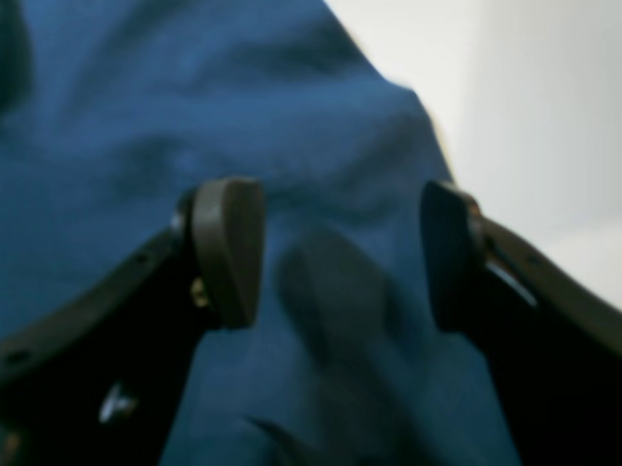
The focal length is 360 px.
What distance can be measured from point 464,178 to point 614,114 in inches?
2.45

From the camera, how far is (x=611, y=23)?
0.435 ft

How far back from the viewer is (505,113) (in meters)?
0.135

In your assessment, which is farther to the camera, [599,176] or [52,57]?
[52,57]

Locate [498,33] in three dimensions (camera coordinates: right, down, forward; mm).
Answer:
(78, -83, 141)

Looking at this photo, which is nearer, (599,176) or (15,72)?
(599,176)

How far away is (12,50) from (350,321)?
20.4cm

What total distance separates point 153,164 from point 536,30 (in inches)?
6.53

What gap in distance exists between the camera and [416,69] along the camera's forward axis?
14.6cm

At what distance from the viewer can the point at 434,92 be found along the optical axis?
0.469 ft

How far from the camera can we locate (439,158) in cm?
13.8

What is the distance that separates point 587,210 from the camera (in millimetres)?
123

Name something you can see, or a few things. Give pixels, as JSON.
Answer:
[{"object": "t-shirt fabric", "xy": [120, 129]}]

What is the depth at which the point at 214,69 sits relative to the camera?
166 mm

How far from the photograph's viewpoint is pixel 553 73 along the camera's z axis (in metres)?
0.134

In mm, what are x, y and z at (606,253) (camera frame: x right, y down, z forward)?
(107, 7, 119)
